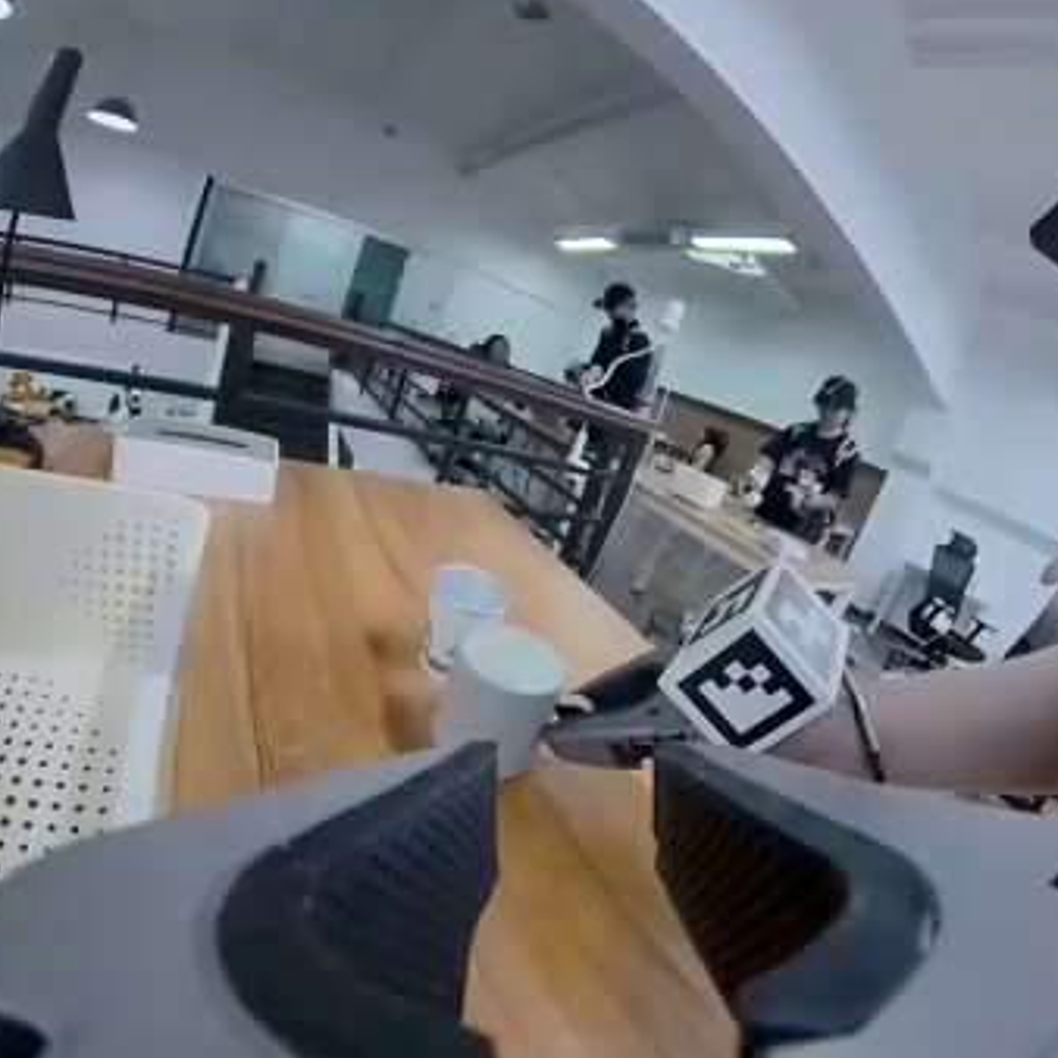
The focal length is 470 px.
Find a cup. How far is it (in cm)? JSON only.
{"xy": [505, 677], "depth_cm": 30.3}
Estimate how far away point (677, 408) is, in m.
5.714
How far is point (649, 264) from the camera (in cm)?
566.6
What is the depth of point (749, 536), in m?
1.675
